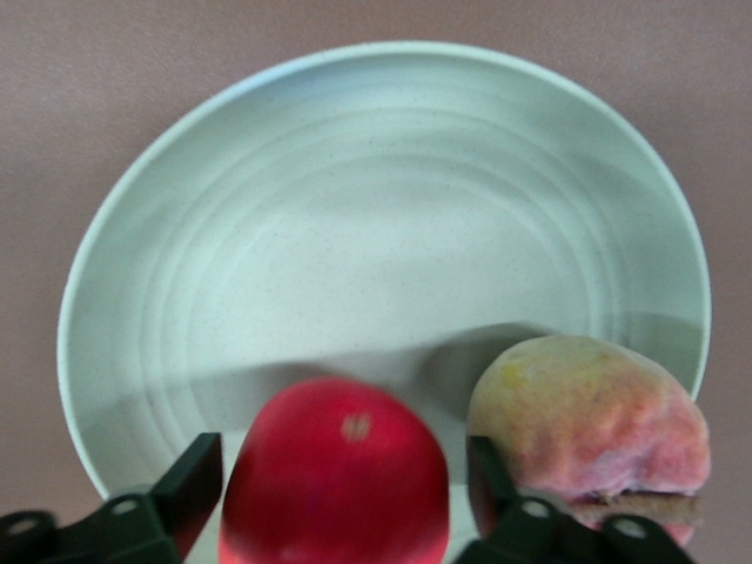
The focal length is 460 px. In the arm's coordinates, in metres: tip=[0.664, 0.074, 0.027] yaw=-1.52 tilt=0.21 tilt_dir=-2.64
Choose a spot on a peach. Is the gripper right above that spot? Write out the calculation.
Peach: at (588, 423)
Spot straight below the gripper: (349, 449)
Error right in the picture ≈ 0.069 m
Error up in the picture ≈ 0.029 m
Picture right, in the arm's axes = (cos(yaw), sin(yaw)) = (cos(-1.52), sin(-1.52)) = (0.051, -0.999)
Picture up, in the arm's axes = (-sin(yaw), cos(yaw)) = (0.999, 0.051)
Move = error right · picture right + error up · picture up = 0.069 · (0.051, -0.999) + 0.029 · (0.999, 0.051) = (0.032, -0.067) m
Target = tip + move = (0.664, 0.074) + (0.032, -0.067) = (0.696, 0.007) m
Length of the move = √(0.032² + (-0.067)²) = 0.074 m
Lined up (within 0.02 m)? 0.074 ≥ 0.02, so no
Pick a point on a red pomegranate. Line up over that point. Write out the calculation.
Red pomegranate: at (334, 470)
Spot straight below the gripper: (349, 449)
Error right in the picture ≈ -0.005 m
Error up in the picture ≈ 0.017 m (measured in the arm's xy plane; from this camera angle, the point appears below the landing spot)
Picture right, in the arm's axes = (cos(yaw), sin(yaw)) = (cos(-1.52), sin(-1.52)) = (0.051, -0.999)
Picture up, in the arm's axes = (-sin(yaw), cos(yaw)) = (0.999, 0.051)
Move = error right · picture right + error up · picture up = -0.005 · (0.051, -0.999) + 0.017 · (0.999, 0.051) = (0.017, 0.006) m
Target = tip + move = (0.664, 0.074) + (0.017, 0.006) = (0.681, 0.080) m
Length of the move = √(0.017² + 0.006²) = 0.018 m
Lined up before the move (within 0.02 m)? 0.018 < 0.02, so yes
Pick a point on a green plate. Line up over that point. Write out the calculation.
Green plate: at (353, 200)
Spot straight below the gripper: (349, 449)
Error right in the picture ≈ 0.005 m
Error up in the picture ≈ 0.086 m
Picture right, in the arm's axes = (cos(yaw), sin(yaw)) = (cos(-1.52), sin(-1.52)) = (0.051, -0.999)
Picture up, in the arm's axes = (-sin(yaw), cos(yaw)) = (0.999, 0.051)
Move = error right · picture right + error up · picture up = 0.005 · (0.051, -0.999) + 0.086 · (0.999, 0.051) = (0.086, -0.001) m
Target = tip + move = (0.664, 0.074) + (0.086, -0.001) = (0.750, 0.073) m
Length of the move = √(0.086² + (-0.001)²) = 0.086 m
Lined up before the move (within 0.02 m)? 0.086 ≥ 0.02, so no
